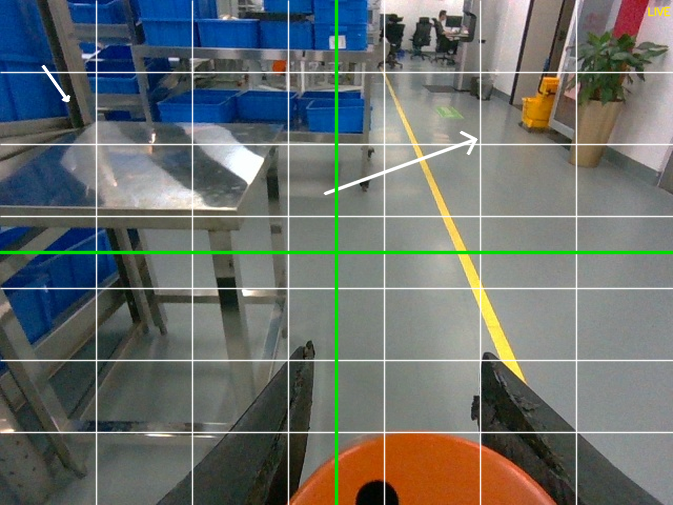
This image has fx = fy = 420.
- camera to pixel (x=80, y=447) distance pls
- ~110.7 cm.
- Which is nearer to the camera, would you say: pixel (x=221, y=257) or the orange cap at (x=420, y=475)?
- The orange cap at (x=420, y=475).
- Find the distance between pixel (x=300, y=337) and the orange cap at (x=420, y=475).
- ~158.7 cm.
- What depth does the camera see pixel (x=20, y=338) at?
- ~87.1 cm.
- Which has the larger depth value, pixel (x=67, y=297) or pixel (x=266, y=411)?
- Pixel (x=67, y=297).
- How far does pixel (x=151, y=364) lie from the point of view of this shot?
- ~147.1 cm.
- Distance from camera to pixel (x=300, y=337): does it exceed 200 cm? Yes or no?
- No.
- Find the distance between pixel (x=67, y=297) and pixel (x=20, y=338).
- ~44.0 cm.
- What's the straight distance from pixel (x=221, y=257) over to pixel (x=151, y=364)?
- ~92.0 cm.
